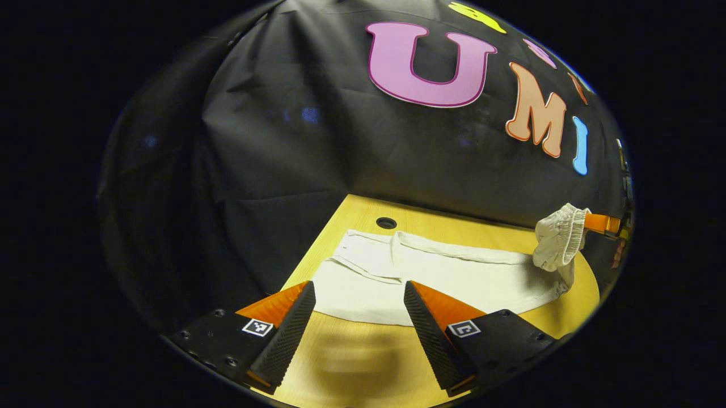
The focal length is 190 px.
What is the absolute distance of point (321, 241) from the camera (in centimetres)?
37.5

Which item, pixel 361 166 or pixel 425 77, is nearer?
pixel 425 77

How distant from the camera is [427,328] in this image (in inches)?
3.11

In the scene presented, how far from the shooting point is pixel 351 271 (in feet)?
1.013

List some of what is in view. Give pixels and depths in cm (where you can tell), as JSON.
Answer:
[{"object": "cuffs", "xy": [363, 249], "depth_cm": 36.0}, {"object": "wooden table", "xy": [363, 362]}, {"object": "elastic waist", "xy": [575, 237]}]

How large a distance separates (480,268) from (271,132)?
0.624 metres

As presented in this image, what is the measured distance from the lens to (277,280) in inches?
23.52

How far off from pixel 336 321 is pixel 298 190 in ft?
1.265

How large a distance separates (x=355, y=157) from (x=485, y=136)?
355 mm

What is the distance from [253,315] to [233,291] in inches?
24.52

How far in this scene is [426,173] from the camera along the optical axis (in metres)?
0.457

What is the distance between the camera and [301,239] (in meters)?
0.552

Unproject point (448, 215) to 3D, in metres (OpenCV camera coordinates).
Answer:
(0.268, 0.027, 0.519)

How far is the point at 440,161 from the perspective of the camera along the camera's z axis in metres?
0.427

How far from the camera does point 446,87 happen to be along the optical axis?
297 mm

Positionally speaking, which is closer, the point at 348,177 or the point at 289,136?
the point at 289,136

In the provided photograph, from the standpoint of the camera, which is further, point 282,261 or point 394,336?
point 282,261

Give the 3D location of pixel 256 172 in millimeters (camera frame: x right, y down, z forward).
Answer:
(-284, -108, 420)
